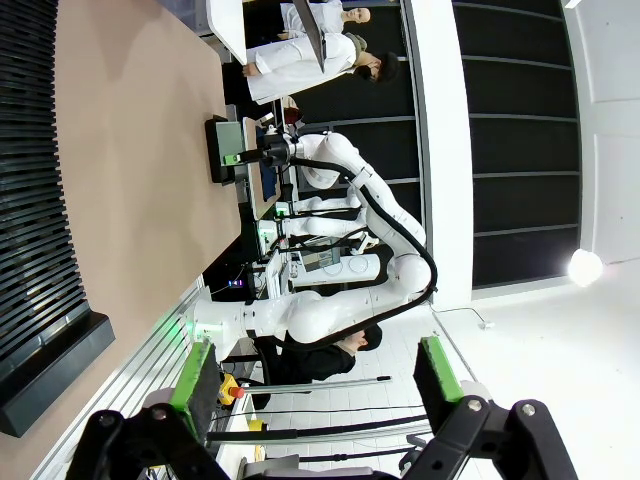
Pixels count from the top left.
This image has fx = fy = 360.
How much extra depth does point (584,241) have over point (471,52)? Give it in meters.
0.67 m.

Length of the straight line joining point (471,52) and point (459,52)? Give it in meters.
Around 0.24 m, point to point.

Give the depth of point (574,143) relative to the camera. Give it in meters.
4.70 m, roughly.

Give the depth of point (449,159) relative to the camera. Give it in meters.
About 4.73 m from the camera.

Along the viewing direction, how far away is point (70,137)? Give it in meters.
About 0.34 m.

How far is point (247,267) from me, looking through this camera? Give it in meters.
Point (247,267) sits about 2.26 m away.

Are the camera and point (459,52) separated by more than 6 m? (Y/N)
N

